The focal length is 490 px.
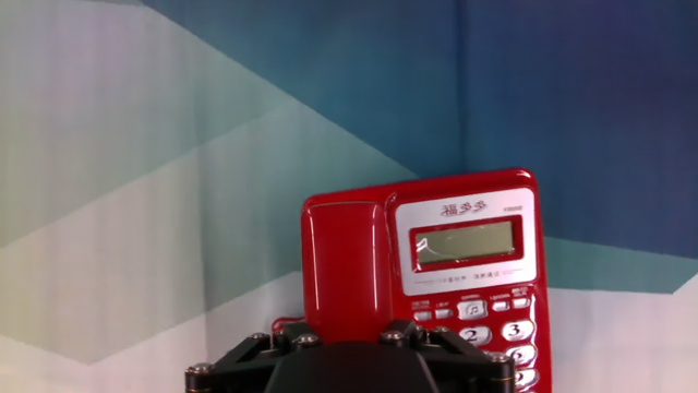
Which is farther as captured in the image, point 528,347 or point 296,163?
point 296,163

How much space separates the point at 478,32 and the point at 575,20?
0.257ft

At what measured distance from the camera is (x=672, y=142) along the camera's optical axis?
1.303 feet

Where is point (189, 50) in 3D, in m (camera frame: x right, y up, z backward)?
(-0.131, 0.122, -0.396)

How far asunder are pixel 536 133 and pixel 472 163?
0.183ft

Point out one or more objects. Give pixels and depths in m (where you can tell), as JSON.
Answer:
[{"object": "red handset", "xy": [344, 257]}, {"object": "red telephone", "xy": [464, 246], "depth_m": 0.339}]

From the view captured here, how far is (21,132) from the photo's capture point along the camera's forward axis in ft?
1.300

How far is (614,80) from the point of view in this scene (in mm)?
397

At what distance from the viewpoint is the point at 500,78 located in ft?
1.301

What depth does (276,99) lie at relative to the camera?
1.300 ft

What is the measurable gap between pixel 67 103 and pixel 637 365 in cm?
50.4

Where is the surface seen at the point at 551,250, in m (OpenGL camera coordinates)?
(0.159, -0.038, -0.397)

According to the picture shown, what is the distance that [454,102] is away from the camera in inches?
15.61

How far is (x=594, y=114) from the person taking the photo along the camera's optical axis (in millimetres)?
397

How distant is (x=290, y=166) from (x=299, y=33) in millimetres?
107

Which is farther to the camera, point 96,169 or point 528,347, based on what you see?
point 96,169

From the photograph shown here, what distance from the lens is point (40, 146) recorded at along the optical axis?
39.6 centimetres
